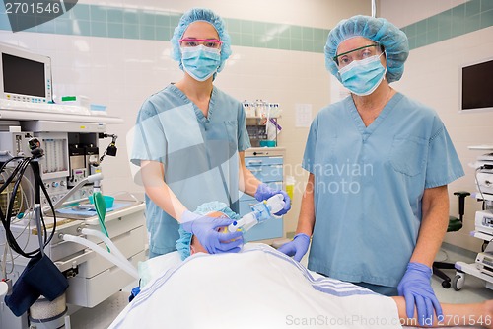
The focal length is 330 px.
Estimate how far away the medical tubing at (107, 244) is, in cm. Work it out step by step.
Opposite edges: (82, 228), (126, 258)
Real size ≈ 25.0 cm
Apparent size = √((126 − 82)² + (258 − 228)²) = 53 px
Distance = focal length × real size ÷ apparent size = 330 × 25.0 ÷ 53 = 155.7 cm
